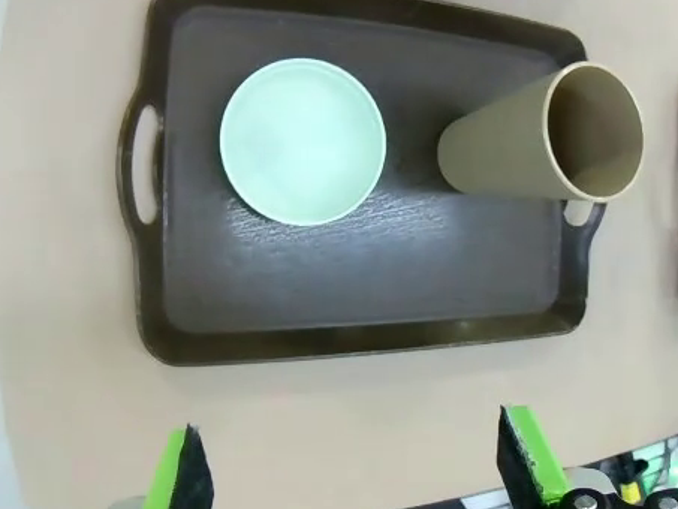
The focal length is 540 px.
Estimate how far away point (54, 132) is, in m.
0.344
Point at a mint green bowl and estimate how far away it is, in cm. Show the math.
Position in the image: (303, 126)
Edge pixels: (303, 59), (303, 225)
Size in the image = 225 − 59 = 166 px
Physical size ≈ 11.6 cm
Depth = focal length × physical size ÷ size in the image = 540 × 11.6 ÷ 166 = 37.7 cm
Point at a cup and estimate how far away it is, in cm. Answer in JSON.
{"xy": [548, 148], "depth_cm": 30.0}
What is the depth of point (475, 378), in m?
0.488
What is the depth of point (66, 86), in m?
0.345
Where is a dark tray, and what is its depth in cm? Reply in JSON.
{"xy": [431, 265], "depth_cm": 45.8}
